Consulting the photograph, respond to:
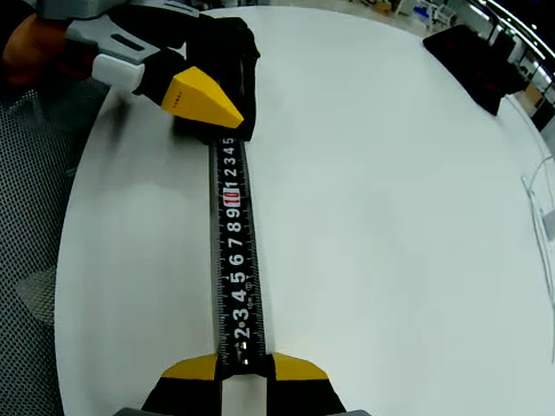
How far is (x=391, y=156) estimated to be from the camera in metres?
0.20

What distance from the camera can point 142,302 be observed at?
0.404ft

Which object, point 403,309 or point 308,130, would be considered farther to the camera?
point 308,130

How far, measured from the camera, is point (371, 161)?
0.620ft

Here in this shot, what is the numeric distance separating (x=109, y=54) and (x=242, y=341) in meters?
0.17

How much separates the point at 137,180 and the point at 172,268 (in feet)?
0.25

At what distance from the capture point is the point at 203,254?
142 millimetres

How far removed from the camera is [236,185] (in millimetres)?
143

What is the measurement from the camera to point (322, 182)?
0.17 m

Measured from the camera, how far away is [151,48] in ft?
0.35

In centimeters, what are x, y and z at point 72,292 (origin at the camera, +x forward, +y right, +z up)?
(11.7, -14.3, -5.6)

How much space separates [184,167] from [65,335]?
0.16 m

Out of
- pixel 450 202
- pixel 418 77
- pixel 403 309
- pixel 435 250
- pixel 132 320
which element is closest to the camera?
pixel 132 320

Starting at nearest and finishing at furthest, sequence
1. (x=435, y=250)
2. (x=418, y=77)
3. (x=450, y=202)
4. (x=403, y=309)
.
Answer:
(x=403, y=309), (x=435, y=250), (x=450, y=202), (x=418, y=77)

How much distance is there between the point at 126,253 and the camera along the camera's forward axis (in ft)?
0.45

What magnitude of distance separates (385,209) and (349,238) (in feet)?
0.13

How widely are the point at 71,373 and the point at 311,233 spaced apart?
0.648 ft

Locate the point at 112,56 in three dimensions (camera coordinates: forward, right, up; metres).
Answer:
(0.093, -0.086, 0.090)

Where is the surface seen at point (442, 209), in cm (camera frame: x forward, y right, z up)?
(17.8, 14.6, 0.3)

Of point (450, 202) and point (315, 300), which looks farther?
point (450, 202)

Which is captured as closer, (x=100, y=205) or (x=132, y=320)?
(x=132, y=320)

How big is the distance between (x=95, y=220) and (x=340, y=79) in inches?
10.88

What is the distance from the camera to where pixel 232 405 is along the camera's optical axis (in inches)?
4.01
